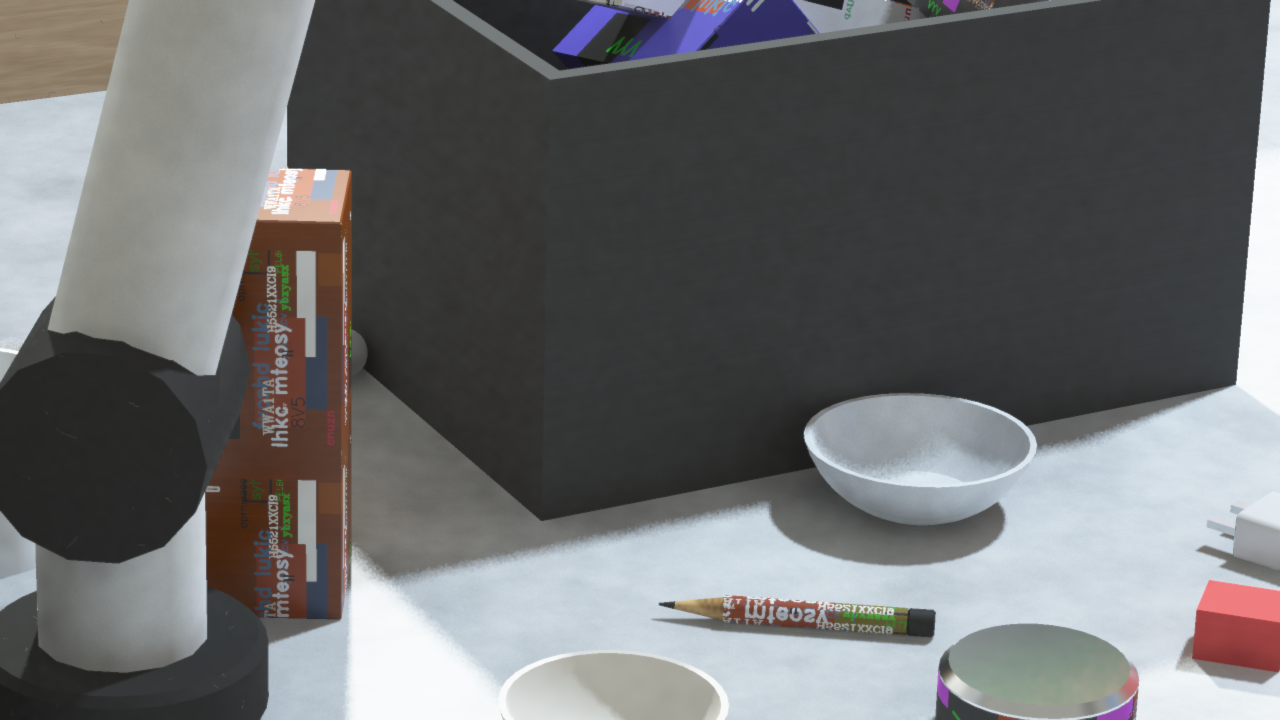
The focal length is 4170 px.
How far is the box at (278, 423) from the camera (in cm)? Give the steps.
Actual span ≈ 20.1 cm
Edges: (278, 168), (278, 617)
Span in pixels = 617 - 168 = 449 px
Distance = focal length × actual span / span in pixels = 4170 × 20.1 / 449 = 186.7 cm
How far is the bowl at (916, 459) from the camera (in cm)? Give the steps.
Actual span ≈ 10.8 cm
Edges: (812, 459), (1032, 459)
Span in pixels = 1032 - 812 = 220 px
Distance = focal length × actual span / span in pixels = 4170 × 10.8 / 220 = 204.7 cm
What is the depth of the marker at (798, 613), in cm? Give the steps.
Actual span ≈ 12.4 cm
Edges: (659, 604), (934, 623)
Span in pixels = √((934 - 659)² + (623 - 604)²) = 276 px
Distance = focal length × actual span / span in pixels = 4170 × 12.4 / 276 = 187.3 cm
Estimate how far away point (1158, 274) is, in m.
2.093
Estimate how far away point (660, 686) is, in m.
1.771
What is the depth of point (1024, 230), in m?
2.043
